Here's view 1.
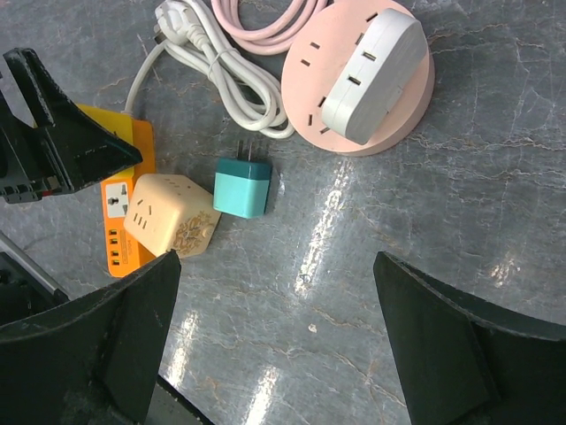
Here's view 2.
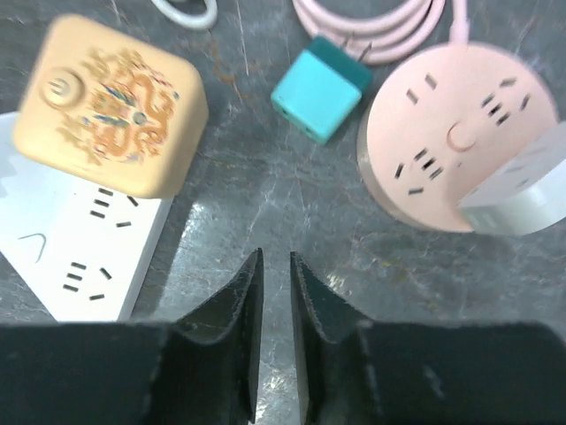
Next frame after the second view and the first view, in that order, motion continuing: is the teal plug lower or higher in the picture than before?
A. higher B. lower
B
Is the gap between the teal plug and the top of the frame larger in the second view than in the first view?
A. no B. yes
A
